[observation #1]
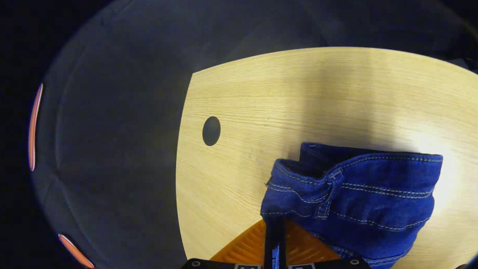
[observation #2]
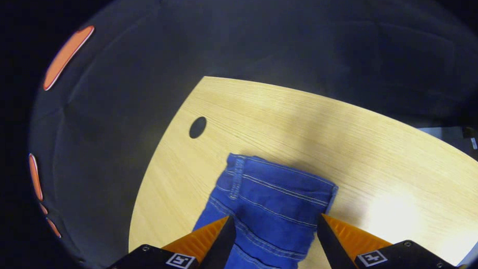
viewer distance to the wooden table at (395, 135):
14.7 cm
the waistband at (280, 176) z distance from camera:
18.0 cm
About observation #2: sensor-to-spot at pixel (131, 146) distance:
39.5 cm
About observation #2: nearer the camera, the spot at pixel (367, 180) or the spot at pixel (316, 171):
the spot at pixel (367, 180)
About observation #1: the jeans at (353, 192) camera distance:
11.6 cm
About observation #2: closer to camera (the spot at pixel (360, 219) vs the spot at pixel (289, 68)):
the spot at pixel (360, 219)
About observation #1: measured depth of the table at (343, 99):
15.4 cm
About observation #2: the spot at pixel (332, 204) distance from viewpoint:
15.9 cm
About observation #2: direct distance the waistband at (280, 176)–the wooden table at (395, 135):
17.0 cm
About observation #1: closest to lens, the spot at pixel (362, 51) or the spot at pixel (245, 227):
the spot at pixel (362, 51)
